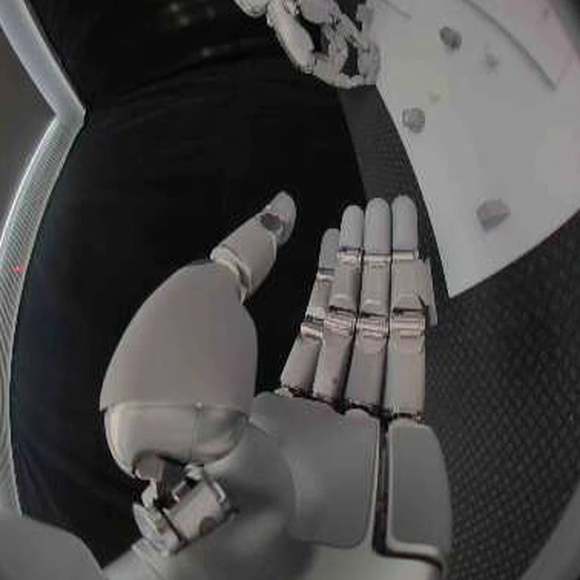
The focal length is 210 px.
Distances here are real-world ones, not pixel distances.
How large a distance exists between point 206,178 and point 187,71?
101.0 centimetres

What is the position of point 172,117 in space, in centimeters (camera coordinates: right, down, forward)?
(-66.0, -79.3, 91.6)

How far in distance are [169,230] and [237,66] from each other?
41.62 inches

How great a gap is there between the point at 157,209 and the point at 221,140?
383 mm

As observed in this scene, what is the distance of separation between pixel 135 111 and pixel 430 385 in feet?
5.919

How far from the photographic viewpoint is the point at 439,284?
0.208 metres

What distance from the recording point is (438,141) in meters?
0.169

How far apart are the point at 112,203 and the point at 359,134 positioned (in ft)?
3.490

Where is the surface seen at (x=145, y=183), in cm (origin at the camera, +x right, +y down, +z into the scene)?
(-66.9, -39.4, 77.4)

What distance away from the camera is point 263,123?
2.740 feet

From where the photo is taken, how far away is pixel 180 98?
3.168 feet

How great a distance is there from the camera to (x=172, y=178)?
773mm

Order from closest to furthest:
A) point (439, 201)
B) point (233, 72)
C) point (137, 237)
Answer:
point (439, 201)
point (137, 237)
point (233, 72)

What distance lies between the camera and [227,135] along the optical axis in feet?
2.710

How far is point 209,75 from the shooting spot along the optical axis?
101.8 centimetres

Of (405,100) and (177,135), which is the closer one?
(405,100)

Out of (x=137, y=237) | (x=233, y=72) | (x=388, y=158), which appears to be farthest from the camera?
(x=233, y=72)

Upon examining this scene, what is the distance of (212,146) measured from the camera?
81.3 cm

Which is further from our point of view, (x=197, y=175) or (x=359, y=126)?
(x=197, y=175)

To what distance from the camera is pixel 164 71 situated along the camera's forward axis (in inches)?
39.37

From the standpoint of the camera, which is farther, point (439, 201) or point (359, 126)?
point (359, 126)

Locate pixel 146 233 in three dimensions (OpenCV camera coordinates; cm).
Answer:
(-56.1, -17.2, 68.9)

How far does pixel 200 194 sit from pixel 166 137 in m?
0.474
